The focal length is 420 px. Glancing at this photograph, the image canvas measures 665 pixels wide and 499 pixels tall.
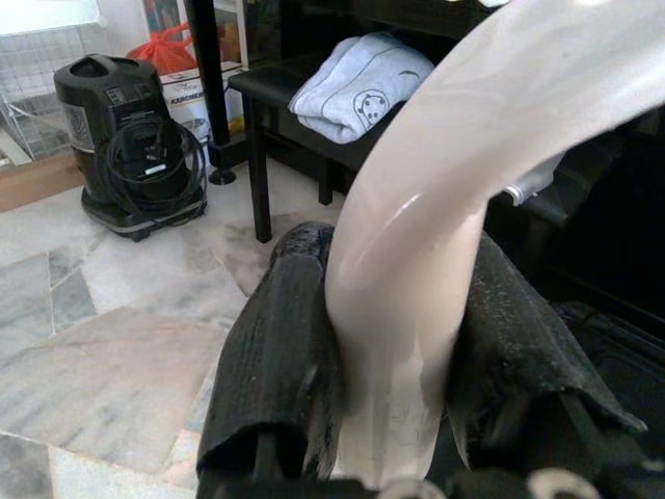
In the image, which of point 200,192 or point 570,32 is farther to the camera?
point 200,192

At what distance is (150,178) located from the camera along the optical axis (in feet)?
3.391

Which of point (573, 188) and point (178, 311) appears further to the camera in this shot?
point (178, 311)

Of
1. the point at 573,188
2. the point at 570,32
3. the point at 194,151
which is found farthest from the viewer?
the point at 194,151

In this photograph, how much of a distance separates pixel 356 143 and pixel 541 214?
31.1cm

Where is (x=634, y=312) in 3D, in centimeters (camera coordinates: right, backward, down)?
(61.4, -85.4, 14.0)

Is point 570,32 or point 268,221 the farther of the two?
point 268,221

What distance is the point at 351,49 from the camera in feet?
2.406

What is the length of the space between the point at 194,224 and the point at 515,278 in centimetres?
121.1

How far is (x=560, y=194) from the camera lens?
591mm

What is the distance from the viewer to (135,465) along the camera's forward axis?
0.721m

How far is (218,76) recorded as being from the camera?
1168mm

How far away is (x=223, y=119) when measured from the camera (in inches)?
49.42

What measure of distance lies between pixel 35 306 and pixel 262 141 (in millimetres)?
638

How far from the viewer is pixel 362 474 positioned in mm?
84

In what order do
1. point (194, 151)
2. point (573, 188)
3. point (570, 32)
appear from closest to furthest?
point (570, 32) < point (573, 188) < point (194, 151)

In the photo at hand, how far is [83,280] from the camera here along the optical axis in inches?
40.00

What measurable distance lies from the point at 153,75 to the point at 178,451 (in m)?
0.838

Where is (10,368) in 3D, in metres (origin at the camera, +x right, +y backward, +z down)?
(-0.648, -0.840, 0.250)

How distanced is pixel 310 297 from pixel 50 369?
3.262 feet

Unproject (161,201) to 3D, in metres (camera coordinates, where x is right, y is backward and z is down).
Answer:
(-0.449, -1.091, -0.112)

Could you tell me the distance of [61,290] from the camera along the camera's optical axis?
0.988 m

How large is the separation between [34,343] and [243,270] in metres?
0.465
